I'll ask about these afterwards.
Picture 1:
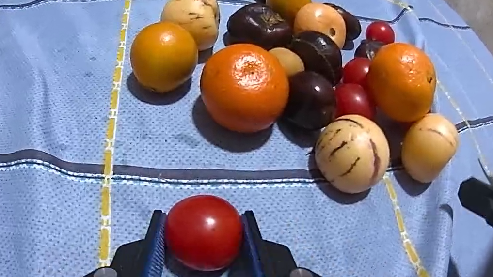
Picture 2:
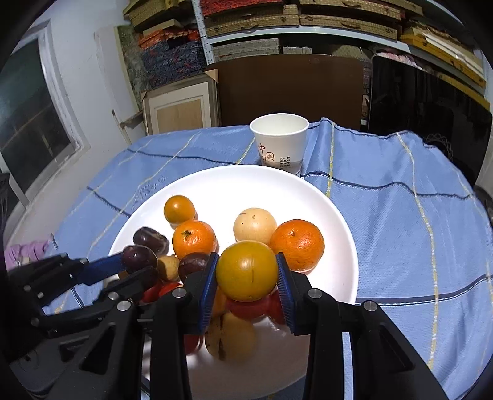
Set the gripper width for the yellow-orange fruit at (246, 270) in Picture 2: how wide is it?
35 mm
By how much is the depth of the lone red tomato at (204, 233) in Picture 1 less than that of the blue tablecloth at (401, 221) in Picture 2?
78 mm
